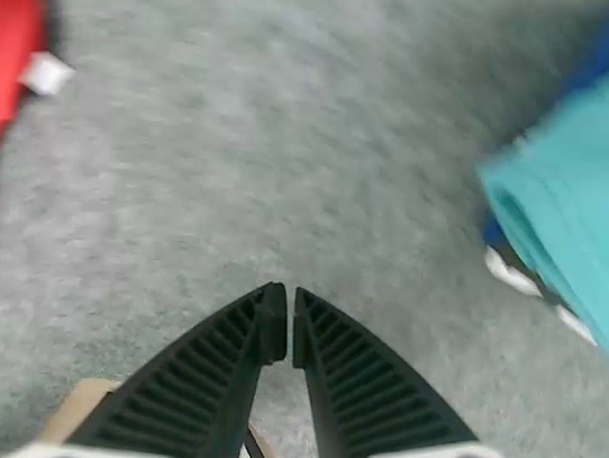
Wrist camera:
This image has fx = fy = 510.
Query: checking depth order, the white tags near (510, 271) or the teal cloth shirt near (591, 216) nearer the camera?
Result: the teal cloth shirt
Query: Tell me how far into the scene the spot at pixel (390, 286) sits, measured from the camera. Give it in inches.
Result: approximately 10.0 inches
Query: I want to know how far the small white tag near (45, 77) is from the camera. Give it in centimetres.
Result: approximately 22.0 centimetres
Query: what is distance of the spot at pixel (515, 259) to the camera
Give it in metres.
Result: approximately 0.222 metres
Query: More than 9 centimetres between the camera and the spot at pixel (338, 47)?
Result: yes
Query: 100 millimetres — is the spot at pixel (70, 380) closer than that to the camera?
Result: no
